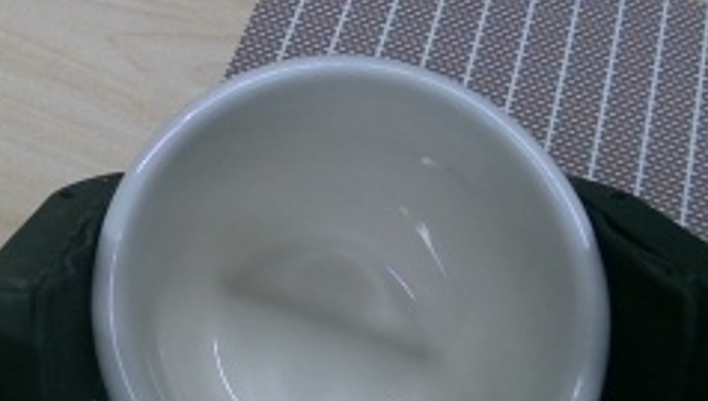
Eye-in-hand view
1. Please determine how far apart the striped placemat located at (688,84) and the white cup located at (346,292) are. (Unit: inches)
5.5 inches
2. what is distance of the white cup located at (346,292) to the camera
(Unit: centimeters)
10.3 centimeters
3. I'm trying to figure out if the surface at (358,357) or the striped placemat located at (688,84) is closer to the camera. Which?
the surface at (358,357)
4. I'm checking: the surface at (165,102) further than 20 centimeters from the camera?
no
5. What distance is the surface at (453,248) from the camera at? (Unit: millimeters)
98 millimeters
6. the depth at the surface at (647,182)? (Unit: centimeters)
18.2 centimeters
